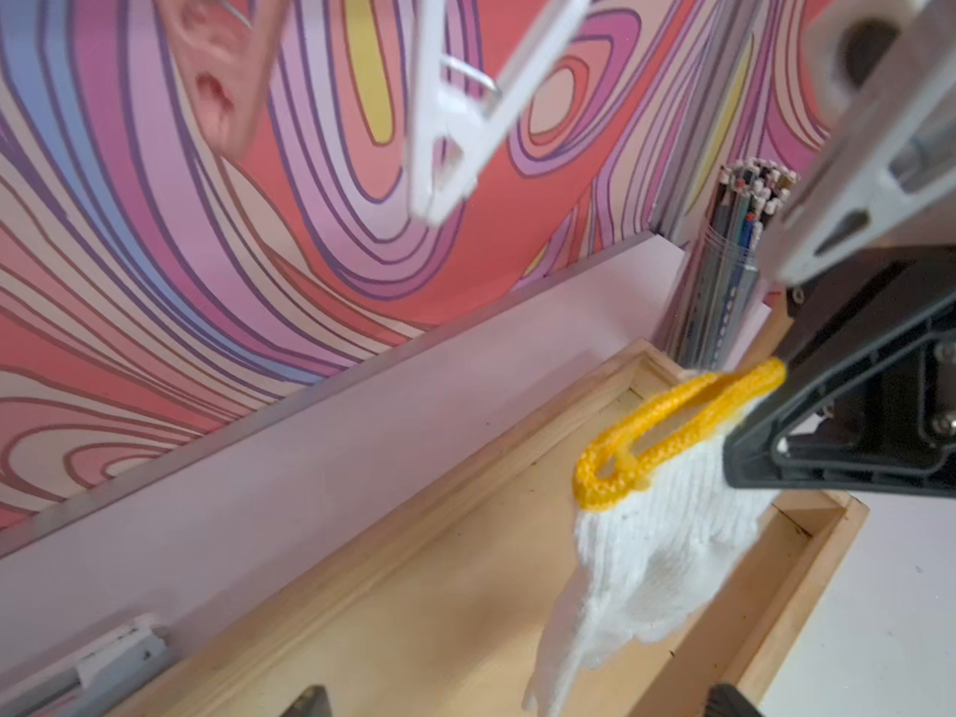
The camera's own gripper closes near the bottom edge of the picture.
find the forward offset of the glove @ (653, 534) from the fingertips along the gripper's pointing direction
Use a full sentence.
The fingertips would draw even with the glove @ (653, 534) after a forward move of 0.065 meters.
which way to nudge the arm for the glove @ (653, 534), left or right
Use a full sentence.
In the photo, the glove @ (653, 534) is found to the right of the gripper.
